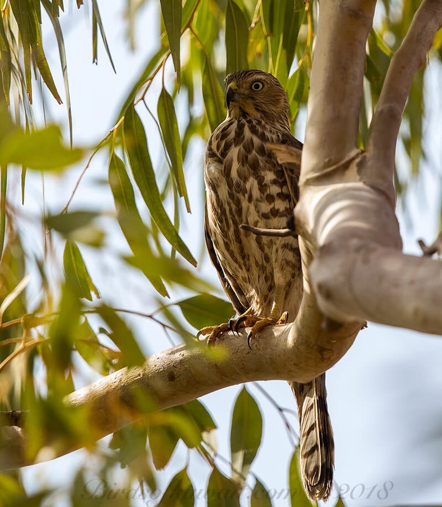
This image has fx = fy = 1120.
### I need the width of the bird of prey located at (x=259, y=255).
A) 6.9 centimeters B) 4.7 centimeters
A

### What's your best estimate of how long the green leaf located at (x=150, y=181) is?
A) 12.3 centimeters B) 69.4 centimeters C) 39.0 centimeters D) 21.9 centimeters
A

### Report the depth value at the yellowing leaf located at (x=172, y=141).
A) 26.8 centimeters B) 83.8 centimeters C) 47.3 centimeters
B

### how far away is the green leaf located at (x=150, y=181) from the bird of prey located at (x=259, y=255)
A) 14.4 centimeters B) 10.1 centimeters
A

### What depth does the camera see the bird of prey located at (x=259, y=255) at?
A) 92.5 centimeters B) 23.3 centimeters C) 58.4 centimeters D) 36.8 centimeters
A

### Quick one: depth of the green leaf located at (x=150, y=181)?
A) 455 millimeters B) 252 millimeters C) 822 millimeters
C

